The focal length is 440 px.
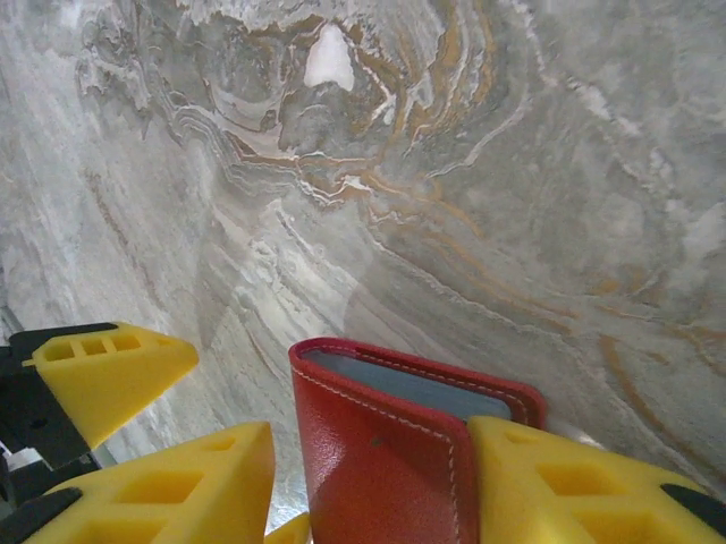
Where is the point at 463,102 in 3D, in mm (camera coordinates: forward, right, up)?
(105, 23, 40)

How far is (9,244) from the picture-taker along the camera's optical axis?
48.2cm

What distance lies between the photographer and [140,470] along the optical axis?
7.1 cm

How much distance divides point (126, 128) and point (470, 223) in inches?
8.15

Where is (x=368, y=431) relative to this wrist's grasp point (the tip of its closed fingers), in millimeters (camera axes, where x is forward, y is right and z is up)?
(9, 0, -1)

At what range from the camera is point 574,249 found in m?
0.093

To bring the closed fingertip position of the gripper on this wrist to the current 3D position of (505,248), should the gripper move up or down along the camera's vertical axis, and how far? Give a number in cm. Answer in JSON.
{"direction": "up", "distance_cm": 4.1}

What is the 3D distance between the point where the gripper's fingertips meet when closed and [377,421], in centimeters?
0.7

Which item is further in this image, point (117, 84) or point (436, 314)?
point (117, 84)

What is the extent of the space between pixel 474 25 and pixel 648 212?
0.056 metres

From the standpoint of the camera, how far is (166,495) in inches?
2.87

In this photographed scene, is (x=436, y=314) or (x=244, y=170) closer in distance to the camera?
(x=436, y=314)

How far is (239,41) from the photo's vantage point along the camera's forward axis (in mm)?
158

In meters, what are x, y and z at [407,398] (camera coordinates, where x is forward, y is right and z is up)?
(0.112, 0.011, -0.032)

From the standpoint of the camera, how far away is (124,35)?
218 mm

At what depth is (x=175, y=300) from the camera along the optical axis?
226mm

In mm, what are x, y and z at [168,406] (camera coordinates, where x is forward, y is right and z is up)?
(255, -114, -78)

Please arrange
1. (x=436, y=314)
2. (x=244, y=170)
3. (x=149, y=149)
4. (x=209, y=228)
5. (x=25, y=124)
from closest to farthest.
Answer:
(x=436, y=314)
(x=244, y=170)
(x=209, y=228)
(x=149, y=149)
(x=25, y=124)

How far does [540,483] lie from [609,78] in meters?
0.074

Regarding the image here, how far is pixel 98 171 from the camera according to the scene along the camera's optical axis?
10.65 inches

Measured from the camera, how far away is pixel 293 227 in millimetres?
154

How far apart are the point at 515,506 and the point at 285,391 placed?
0.393ft

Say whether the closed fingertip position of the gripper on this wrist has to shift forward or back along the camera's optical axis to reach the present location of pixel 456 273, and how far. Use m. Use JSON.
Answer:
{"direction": "forward", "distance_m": 0.020}

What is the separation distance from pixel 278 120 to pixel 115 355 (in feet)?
0.392

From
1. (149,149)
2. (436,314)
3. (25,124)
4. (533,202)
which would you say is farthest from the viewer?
(25,124)

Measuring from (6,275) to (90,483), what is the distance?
0.601m

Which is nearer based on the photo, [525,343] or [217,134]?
[525,343]
